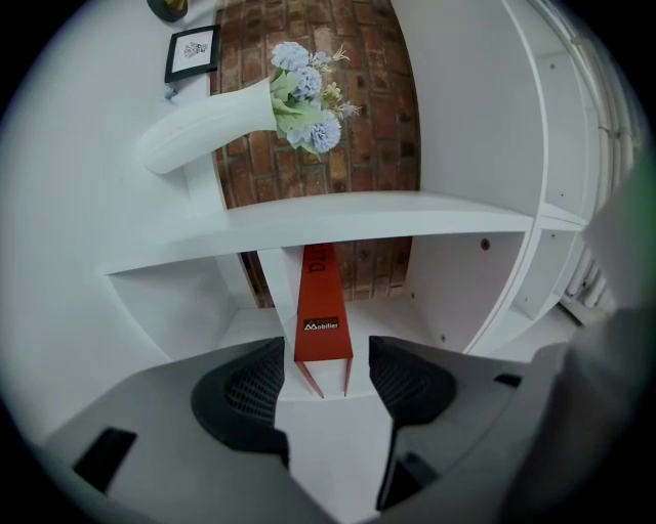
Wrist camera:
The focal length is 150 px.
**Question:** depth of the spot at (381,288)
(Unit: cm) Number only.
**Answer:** 48.7

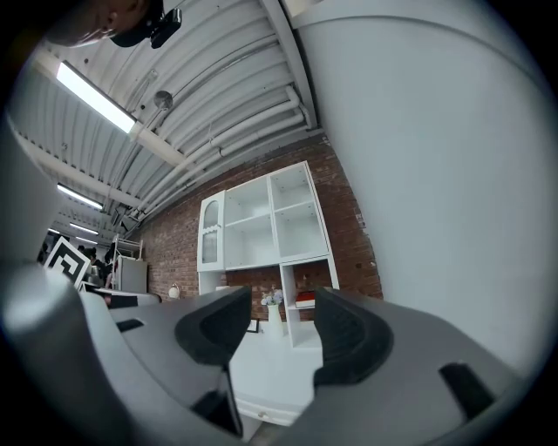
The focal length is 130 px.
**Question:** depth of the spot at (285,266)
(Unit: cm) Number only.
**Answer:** 77.3

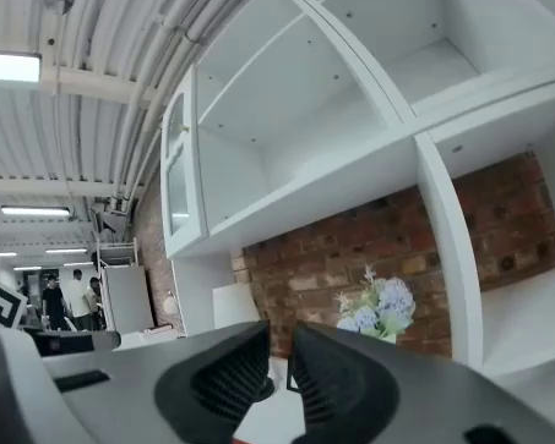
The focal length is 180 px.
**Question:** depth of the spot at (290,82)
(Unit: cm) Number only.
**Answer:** 40.1

